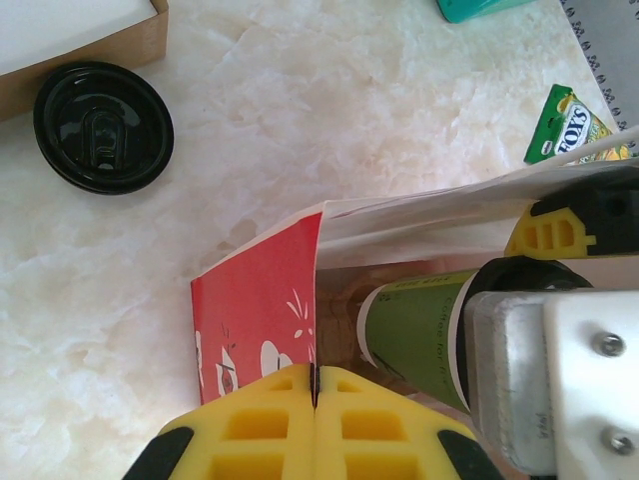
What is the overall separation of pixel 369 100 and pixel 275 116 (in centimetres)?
11.0

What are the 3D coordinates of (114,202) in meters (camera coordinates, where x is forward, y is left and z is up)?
(0.304, 0.154, 0.032)

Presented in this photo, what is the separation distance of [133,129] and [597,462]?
31.8 cm

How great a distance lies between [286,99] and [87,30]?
16.7 centimetres

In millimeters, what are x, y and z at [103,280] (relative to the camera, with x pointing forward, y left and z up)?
(294, 158, -28)

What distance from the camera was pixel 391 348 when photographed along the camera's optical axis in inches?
8.65

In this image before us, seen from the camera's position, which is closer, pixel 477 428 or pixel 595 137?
pixel 477 428

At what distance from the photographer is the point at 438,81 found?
0.452 metres

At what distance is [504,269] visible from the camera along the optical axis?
0.171 m

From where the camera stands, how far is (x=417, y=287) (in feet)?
0.716

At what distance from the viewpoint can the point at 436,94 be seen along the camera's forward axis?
0.448m

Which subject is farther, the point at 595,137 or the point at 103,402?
the point at 595,137

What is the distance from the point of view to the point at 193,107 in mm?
337

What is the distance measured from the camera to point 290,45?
382 mm

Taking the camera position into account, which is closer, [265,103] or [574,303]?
[574,303]

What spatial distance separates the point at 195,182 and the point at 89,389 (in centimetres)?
17.6

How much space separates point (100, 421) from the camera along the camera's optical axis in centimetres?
28.2
